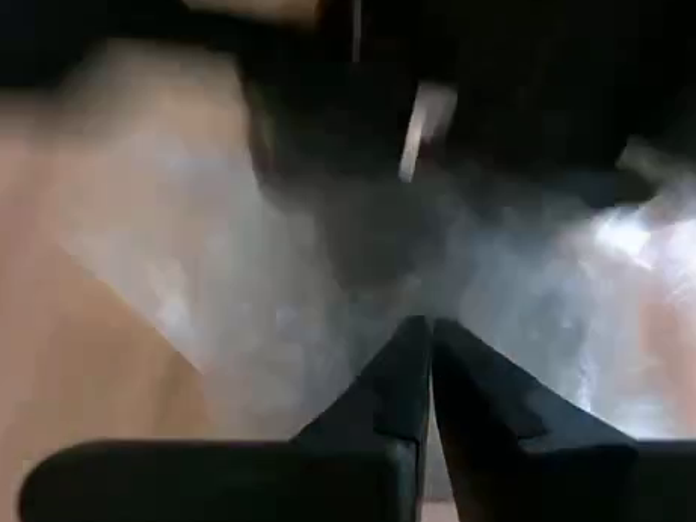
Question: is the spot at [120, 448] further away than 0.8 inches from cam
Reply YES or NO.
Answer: YES

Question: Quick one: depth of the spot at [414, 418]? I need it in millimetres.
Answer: 62

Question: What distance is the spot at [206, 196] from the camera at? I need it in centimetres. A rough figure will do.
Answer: 13

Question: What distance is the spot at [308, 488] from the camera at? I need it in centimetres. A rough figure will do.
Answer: 4

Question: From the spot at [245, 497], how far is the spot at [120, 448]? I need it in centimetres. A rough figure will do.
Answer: 1

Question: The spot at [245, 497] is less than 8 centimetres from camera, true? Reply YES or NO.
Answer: YES

